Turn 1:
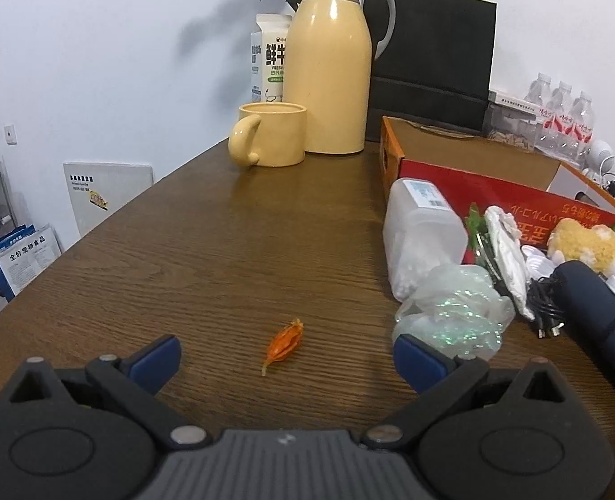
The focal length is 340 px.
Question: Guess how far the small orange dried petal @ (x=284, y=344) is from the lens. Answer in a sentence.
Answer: The z-distance from the camera to the small orange dried petal @ (x=284, y=344) is 17.9 cm.

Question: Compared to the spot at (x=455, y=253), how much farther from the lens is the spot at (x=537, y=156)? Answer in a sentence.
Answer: In this image, the spot at (x=537, y=156) is behind the spot at (x=455, y=253) by roughly 24.3 cm.

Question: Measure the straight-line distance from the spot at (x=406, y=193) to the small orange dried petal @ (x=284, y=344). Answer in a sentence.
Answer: The distance separating the spot at (x=406, y=193) and the small orange dried petal @ (x=284, y=344) is roughly 13.7 cm.

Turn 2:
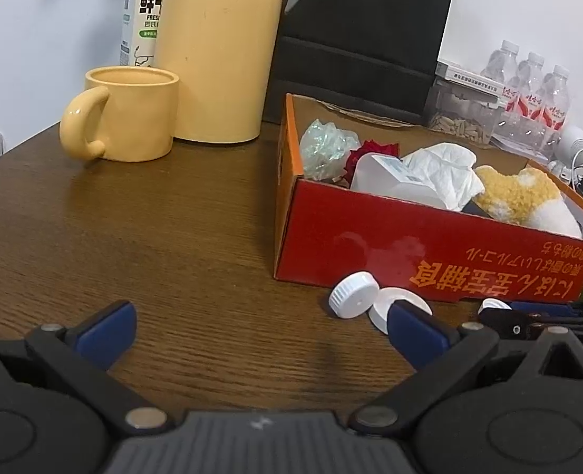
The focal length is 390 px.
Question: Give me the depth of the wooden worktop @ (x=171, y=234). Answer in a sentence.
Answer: In this image, the depth of the wooden worktop @ (x=171, y=234) is roughly 26.9 cm.

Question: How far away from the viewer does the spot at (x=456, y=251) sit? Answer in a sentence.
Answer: The spot at (x=456, y=251) appears at a camera distance of 23.8 cm.

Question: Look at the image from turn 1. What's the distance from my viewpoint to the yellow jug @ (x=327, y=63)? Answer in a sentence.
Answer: The estimated depth of the yellow jug @ (x=327, y=63) from the camera is 43.6 cm.

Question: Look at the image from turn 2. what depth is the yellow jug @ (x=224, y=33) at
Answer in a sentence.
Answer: The yellow jug @ (x=224, y=33) has a depth from the camera of 36.6 cm.

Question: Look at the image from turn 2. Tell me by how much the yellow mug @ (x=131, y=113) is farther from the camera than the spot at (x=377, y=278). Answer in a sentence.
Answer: Along the optical axis, the yellow mug @ (x=131, y=113) lies beyond the spot at (x=377, y=278) by 7.4 cm.

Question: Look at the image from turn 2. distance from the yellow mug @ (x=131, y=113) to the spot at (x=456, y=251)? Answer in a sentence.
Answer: The estimated distance from the spot at (x=456, y=251) to the yellow mug @ (x=131, y=113) is 29.1 cm.

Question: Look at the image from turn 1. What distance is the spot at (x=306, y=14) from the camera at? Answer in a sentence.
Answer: The spot at (x=306, y=14) has a depth from the camera of 41.2 cm.

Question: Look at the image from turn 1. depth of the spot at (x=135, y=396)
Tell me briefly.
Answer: The scene depth at the spot at (x=135, y=396) is 6.9 cm.

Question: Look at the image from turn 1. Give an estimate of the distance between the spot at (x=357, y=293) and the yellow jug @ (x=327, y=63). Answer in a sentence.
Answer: The straight-line distance between the spot at (x=357, y=293) and the yellow jug @ (x=327, y=63) is 36.3 cm.

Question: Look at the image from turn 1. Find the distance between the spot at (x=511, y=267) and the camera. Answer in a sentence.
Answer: The range from the camera to the spot at (x=511, y=267) is 21.1 cm.

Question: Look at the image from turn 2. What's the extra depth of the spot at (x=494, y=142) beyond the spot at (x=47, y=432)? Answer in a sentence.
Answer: The camera's distance to the spot at (x=494, y=142) is greater than its distance to the spot at (x=47, y=432) by 52.4 cm.

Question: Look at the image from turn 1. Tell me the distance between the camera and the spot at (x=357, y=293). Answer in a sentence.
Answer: From where the picture was taken, the spot at (x=357, y=293) is about 23.7 cm away.

